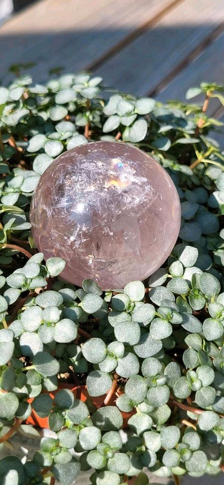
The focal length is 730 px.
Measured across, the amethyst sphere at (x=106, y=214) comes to 5 cm.
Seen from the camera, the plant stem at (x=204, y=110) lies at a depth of 31 cm.
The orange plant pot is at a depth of 23 cm.
